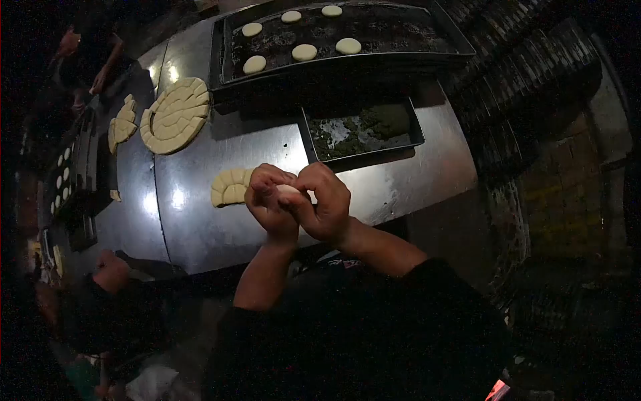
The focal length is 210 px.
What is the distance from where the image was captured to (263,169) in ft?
0.809

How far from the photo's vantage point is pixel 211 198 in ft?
1.867

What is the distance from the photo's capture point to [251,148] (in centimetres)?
60.6

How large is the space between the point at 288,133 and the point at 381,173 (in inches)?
12.94

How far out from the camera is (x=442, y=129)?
68.6 centimetres

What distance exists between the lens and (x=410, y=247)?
0.371m

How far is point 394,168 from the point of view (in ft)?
2.152

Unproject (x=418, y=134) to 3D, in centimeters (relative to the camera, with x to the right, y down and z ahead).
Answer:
(30.9, -22.1, 62.0)

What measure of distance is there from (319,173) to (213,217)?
1.606 ft

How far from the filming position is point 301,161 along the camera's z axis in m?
0.623

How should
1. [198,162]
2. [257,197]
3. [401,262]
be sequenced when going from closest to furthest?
1. [257,197]
2. [401,262]
3. [198,162]

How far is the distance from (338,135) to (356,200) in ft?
0.706

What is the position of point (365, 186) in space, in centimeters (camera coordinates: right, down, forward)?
(12.2, -4.1, 63.7)

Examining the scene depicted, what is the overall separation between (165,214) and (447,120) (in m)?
1.143

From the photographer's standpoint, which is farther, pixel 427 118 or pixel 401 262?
pixel 427 118

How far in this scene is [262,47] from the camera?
1.597 feet

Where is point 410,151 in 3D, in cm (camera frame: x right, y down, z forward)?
(29.5, -16.9, 67.1)

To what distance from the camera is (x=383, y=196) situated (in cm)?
64.7

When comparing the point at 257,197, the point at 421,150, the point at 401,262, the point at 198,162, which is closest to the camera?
the point at 257,197

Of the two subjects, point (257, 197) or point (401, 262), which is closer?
point (257, 197)

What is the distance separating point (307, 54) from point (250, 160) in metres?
0.363

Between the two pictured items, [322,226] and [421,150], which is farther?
[421,150]

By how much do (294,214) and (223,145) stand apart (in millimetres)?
495
